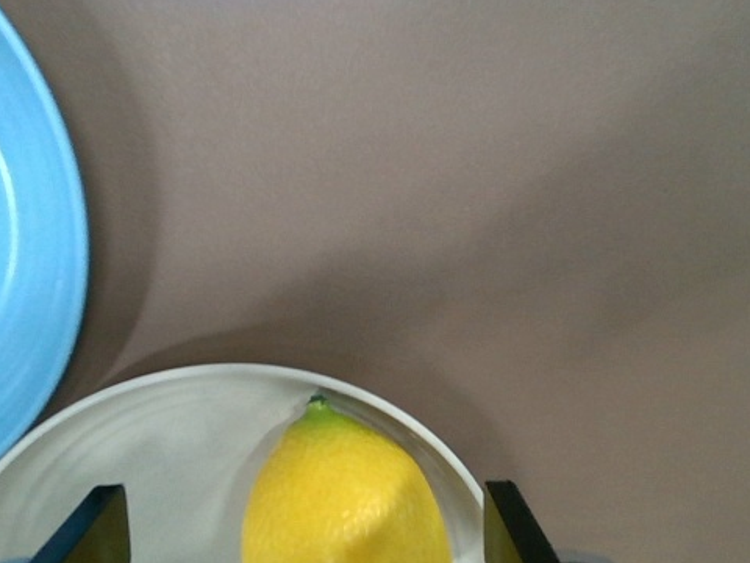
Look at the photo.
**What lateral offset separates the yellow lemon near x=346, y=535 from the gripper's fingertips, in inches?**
0.4 to the right

